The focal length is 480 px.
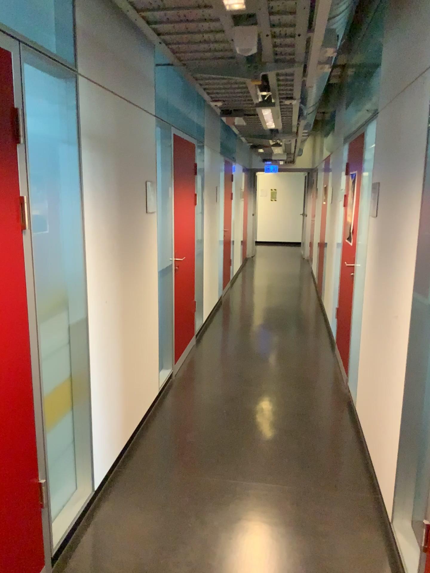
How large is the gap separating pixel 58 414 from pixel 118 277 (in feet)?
2.79

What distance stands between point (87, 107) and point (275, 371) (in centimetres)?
294

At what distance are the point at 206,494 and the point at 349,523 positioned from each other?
0.76m

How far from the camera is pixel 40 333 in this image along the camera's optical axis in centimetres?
208

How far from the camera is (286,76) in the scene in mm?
2781

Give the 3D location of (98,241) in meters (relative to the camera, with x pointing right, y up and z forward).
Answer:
(-0.59, 0.20, 2.44)

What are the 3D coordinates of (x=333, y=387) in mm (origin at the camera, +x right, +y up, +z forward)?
(1023, -916, 4062)

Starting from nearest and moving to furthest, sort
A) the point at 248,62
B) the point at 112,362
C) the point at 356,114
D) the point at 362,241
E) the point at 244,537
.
the point at 244,537
the point at 248,62
the point at 112,362
the point at 362,241
the point at 356,114

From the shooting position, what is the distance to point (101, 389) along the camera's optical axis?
261cm

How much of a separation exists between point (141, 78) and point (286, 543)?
2691mm

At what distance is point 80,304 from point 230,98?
2006 millimetres

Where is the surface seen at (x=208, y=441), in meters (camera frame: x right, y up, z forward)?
(-0.04, -1.07, 3.17)

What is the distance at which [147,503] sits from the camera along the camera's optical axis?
99.3 inches

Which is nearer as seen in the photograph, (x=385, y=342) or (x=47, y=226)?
(x=47, y=226)

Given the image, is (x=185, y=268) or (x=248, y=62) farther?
(x=185, y=268)

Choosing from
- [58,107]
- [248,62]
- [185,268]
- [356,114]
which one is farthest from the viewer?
[185,268]

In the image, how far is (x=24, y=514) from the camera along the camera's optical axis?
5.97 feet

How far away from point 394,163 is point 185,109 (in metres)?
1.99

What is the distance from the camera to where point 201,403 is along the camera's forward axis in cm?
375

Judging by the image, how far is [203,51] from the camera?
2334 mm

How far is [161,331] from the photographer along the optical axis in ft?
13.1

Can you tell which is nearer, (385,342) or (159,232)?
(385,342)

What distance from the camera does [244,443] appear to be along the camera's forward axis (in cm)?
314
